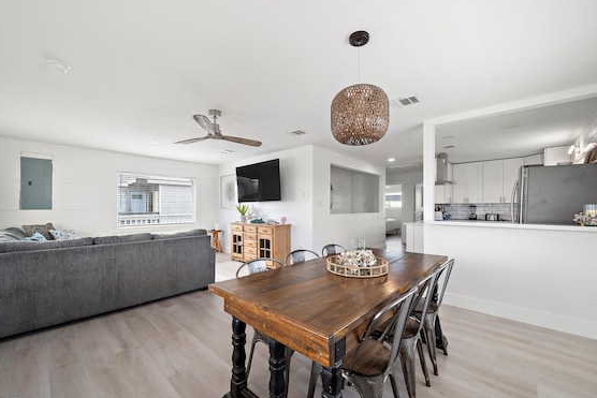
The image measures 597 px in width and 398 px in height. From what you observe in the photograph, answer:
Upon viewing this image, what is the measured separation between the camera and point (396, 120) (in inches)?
140

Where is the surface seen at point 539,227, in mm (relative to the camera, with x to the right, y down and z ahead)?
(2612, 318, 2795)

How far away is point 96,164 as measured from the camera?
537 centimetres

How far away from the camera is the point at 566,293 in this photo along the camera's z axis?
2.68 m

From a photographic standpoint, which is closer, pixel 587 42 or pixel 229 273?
pixel 587 42

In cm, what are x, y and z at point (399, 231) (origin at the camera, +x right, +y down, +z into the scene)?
(414, 133, 1049)

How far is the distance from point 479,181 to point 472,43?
5545 millimetres

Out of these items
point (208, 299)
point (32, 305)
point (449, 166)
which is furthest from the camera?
point (449, 166)

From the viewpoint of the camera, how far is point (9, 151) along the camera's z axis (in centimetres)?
446

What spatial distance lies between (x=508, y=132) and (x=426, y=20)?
11.9ft

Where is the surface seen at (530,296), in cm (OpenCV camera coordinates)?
(256, 108, 284)

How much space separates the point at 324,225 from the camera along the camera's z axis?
5.40 m

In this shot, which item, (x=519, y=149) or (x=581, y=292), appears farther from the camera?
(x=519, y=149)

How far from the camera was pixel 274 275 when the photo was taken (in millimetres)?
1915

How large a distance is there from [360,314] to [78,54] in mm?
2762

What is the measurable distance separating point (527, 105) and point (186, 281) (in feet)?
15.6

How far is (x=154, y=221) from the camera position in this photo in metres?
6.36

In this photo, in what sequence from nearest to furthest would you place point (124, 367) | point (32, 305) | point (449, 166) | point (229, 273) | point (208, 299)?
point (124, 367)
point (32, 305)
point (208, 299)
point (229, 273)
point (449, 166)

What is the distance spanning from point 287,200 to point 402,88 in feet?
11.3

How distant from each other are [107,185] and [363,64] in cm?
584

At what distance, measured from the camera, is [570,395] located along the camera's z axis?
5.69ft

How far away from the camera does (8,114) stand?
3.32 metres

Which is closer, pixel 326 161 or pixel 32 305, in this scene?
pixel 32 305
